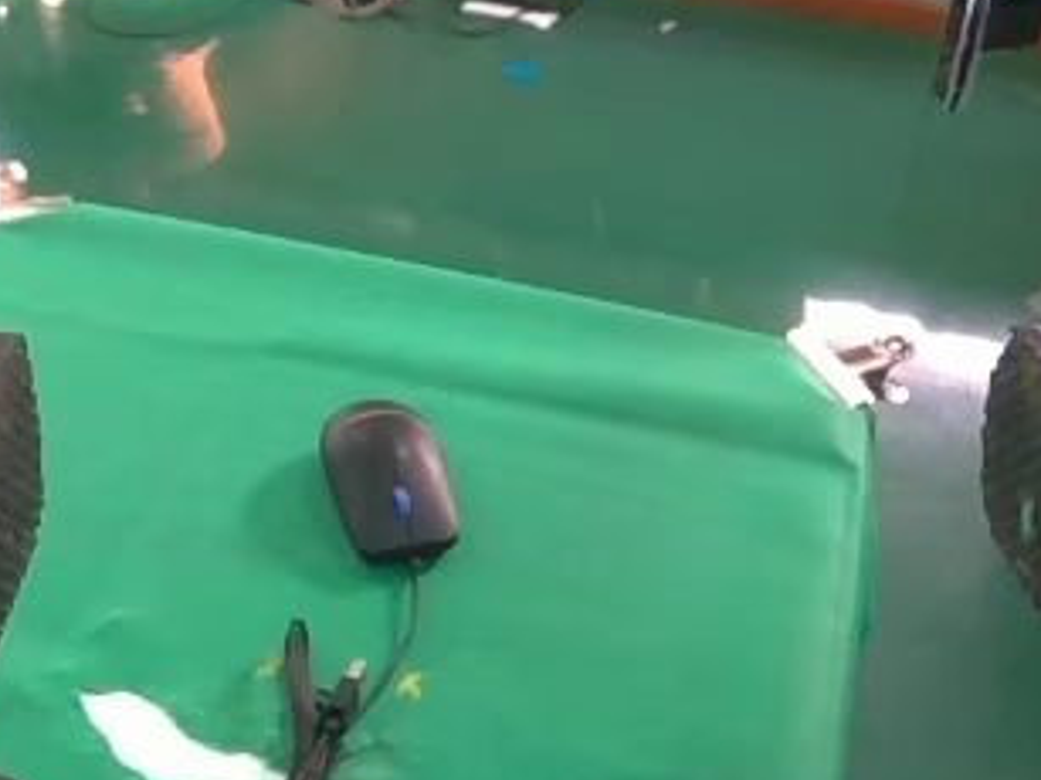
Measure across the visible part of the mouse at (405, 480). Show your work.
Actual size ≈ 5.8 cm
Edges: (334, 501), (449, 468)
Apparent size = sqrt((449 - 334)^2 + (501 - 468)^2) = 120 px
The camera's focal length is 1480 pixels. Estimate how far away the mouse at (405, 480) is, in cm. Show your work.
Distance = focal length * actual size / apparent size = 1480 * 5.8 / 120 = 71.5 cm
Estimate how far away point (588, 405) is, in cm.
80.6
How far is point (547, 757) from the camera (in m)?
0.614
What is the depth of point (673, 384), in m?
0.822
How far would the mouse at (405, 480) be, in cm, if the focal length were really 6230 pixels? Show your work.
Distance = focal length * actual size / apparent size = 6230 * 5.8 / 120 = 301.1 cm
